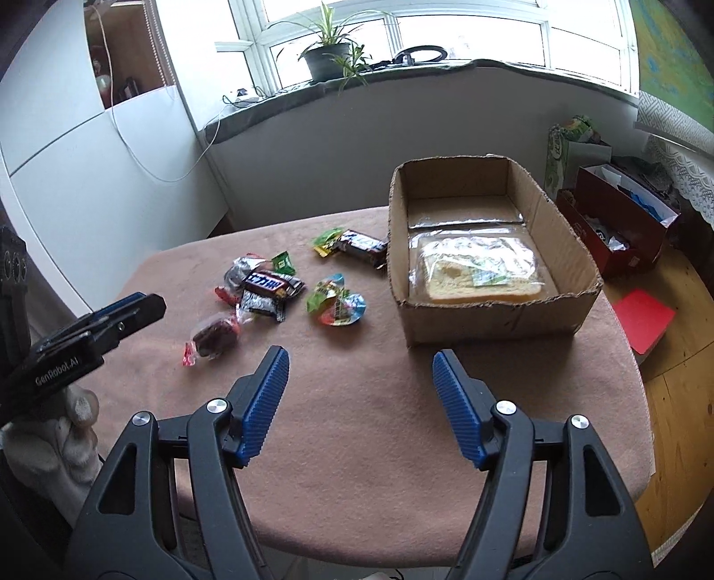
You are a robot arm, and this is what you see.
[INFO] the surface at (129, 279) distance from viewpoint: 18.3 inches
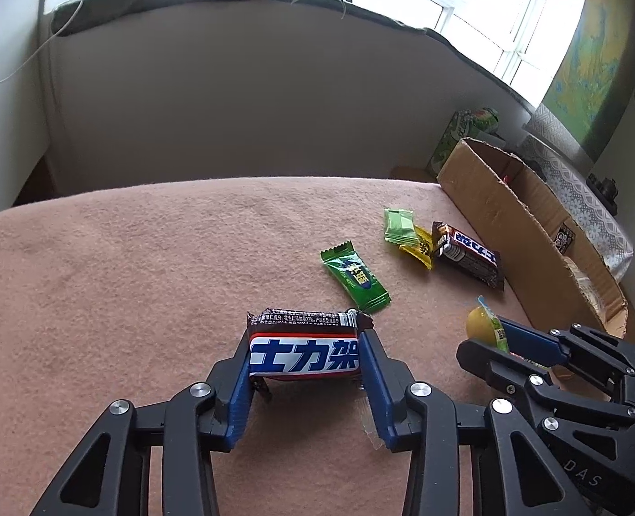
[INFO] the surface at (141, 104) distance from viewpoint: 17.0 inches
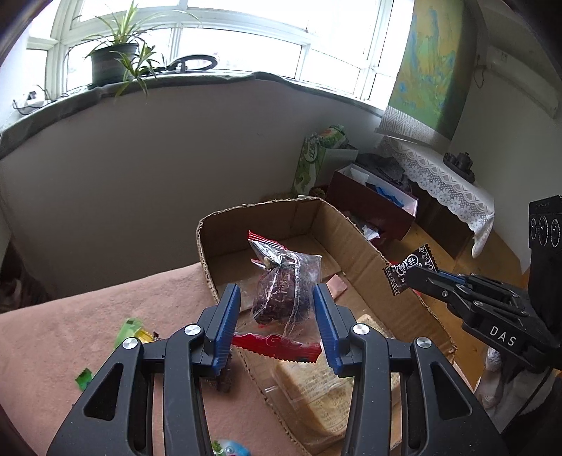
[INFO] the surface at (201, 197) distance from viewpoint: 26.5 inches
